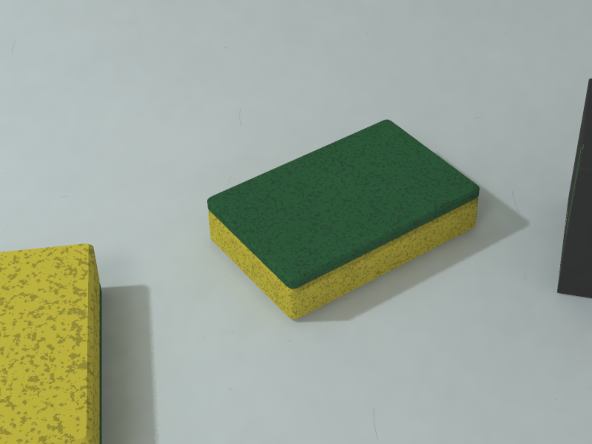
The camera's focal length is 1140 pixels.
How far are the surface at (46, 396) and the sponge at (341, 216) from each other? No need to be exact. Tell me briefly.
Straight line: 16 cm.
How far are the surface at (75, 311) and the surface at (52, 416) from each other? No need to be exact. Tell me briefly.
Straight line: 6 cm.
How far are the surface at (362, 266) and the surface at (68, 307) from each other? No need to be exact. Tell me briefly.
Straight line: 13 cm.
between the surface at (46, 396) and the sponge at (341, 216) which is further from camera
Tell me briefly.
The farther one is the sponge at (341, 216).
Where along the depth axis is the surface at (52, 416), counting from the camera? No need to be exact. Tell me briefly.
It's about 43 cm away.
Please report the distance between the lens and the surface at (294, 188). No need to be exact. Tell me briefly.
That's 54 cm.
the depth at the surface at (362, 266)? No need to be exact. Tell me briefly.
Approximately 51 cm.
